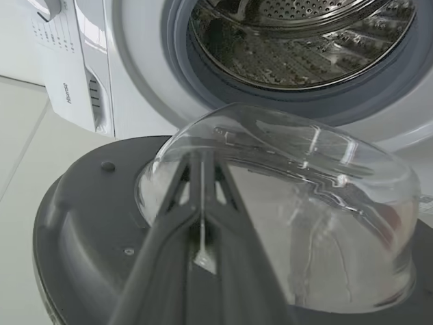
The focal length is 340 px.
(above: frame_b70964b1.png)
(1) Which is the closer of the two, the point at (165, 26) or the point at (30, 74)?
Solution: point at (165, 26)
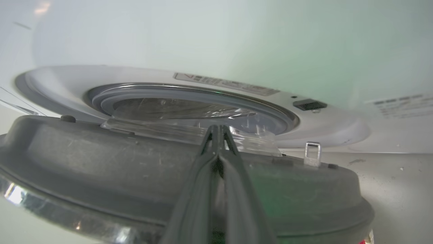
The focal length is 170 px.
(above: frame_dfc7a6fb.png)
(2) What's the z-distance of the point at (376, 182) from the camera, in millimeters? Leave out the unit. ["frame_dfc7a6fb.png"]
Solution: 447
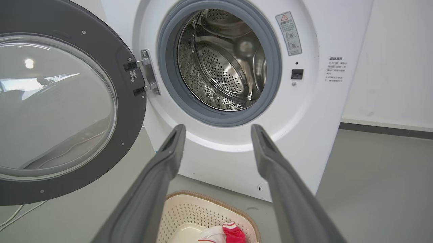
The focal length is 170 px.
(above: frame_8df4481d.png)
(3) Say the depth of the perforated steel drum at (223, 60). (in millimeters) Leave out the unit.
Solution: 788
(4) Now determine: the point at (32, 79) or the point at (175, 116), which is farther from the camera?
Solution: point at (175, 116)
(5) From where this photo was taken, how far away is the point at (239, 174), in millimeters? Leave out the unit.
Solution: 570
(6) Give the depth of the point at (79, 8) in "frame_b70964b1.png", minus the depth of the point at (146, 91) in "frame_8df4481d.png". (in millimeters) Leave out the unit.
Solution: -111
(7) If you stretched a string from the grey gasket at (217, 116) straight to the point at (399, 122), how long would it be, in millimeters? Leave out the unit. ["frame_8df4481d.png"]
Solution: 944
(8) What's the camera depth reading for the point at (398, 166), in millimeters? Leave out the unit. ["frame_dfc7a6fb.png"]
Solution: 417
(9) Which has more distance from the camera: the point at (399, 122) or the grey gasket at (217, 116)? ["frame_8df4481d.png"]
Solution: point at (399, 122)
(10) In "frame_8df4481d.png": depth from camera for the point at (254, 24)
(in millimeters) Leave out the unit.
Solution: 336
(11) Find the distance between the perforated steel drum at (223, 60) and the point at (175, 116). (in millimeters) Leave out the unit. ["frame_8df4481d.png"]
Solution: 385
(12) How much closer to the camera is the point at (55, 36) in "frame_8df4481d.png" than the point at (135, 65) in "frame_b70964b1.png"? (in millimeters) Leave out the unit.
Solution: 153
